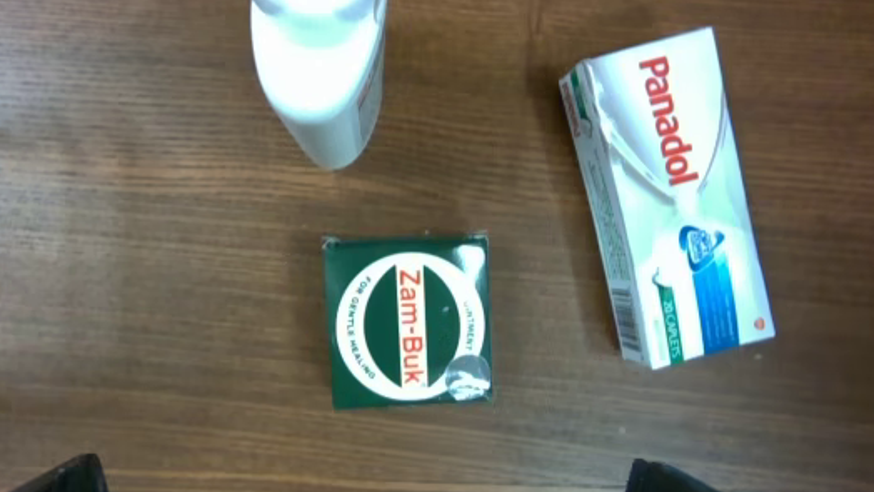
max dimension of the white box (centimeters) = 11.9
